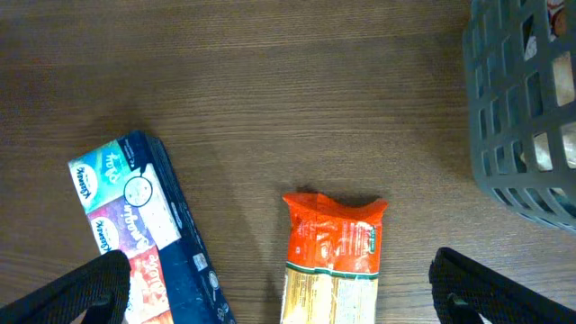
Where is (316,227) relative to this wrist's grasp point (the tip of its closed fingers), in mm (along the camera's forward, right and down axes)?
(164, 25, 24)

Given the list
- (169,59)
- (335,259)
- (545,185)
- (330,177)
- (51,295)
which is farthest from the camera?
(169,59)

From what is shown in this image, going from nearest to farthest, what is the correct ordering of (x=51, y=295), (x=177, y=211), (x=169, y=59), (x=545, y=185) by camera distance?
(x=51, y=295) → (x=545, y=185) → (x=177, y=211) → (x=169, y=59)

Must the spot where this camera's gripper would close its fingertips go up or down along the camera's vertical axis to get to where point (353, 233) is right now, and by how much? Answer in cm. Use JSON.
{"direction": "down", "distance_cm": 2.8}

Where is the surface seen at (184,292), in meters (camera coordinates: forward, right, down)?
(0.244, -0.087, 0.110)

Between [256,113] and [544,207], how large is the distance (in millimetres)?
249

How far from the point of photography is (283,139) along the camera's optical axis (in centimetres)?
30.8

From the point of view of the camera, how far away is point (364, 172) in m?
0.29

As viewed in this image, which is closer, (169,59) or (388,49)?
(388,49)

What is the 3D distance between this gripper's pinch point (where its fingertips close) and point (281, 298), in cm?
21.7

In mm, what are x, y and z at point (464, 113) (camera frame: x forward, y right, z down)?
(288, 175, -48)

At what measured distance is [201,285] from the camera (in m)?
0.25

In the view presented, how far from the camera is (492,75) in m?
0.22

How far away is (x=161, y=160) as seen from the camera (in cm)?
29.0

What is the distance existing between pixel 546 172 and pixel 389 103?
6.27 inches

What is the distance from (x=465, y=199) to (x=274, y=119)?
8.04 inches

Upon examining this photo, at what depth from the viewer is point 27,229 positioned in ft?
1.09

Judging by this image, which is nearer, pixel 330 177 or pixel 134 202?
pixel 134 202

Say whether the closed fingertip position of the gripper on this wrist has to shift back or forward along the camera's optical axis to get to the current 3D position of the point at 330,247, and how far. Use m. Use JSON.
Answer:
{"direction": "forward", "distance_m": 0.159}

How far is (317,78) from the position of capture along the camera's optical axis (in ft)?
1.02

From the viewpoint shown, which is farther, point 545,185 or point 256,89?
point 256,89

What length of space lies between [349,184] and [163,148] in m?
0.20

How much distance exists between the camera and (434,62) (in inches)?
11.77

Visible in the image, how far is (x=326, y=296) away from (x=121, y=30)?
375 millimetres

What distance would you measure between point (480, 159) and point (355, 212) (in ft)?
0.38

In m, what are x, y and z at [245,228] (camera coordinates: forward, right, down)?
(0.301, -0.045, 0.068)

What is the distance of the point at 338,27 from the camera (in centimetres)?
31.6
